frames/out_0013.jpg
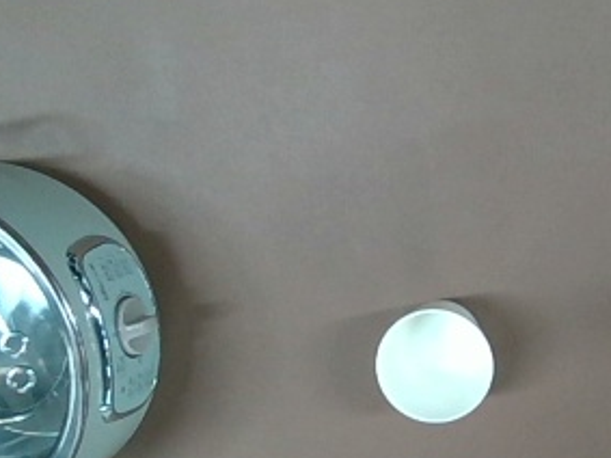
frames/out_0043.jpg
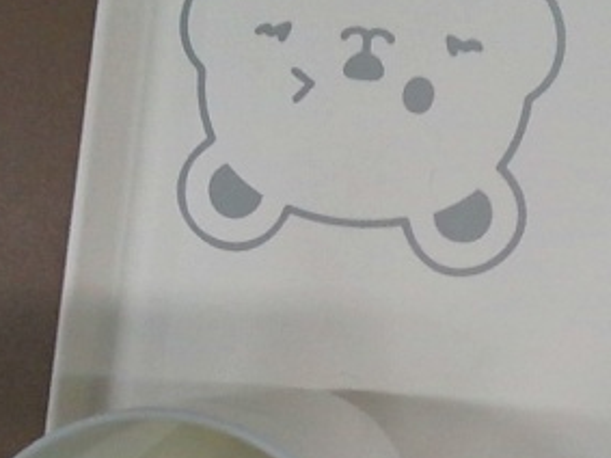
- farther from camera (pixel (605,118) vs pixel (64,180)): pixel (64,180)
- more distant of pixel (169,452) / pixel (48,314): pixel (48,314)
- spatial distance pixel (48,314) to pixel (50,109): 6 cm
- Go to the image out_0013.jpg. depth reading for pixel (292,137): 63 cm
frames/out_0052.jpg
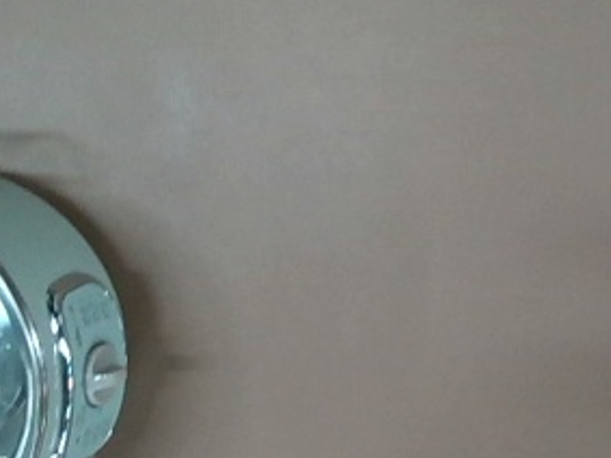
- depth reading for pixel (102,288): 58 cm
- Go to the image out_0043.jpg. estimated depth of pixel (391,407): 22 cm
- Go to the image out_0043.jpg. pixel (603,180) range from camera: 21 cm
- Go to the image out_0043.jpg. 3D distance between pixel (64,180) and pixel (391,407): 11 cm
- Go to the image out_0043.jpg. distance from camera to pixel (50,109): 25 cm
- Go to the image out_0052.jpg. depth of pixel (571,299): 57 cm
